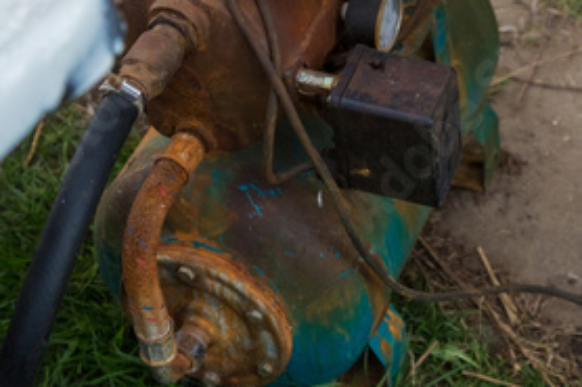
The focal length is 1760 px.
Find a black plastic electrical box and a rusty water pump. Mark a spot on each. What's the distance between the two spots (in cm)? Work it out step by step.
Black plastic electrical box: pixel (396, 126), depth ≈ 123.4 cm
Rusty water pump: pixel (218, 122), depth ≈ 129.6 cm
Offset across the image ≈ 12.5 cm
Depth offset = 129.6 - 123.4 = 6.2 cm
Total distance = √(offset across the image² + depth offset²) = √(12.5² + 6.2²) = 14.0 cm
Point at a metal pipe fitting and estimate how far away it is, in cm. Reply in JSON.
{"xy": [147, 256], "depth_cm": 124.1}
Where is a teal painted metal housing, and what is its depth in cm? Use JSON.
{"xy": [302, 206], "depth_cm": 132.0}
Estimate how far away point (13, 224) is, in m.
1.615
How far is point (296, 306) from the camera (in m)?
1.313
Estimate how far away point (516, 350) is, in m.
1.498
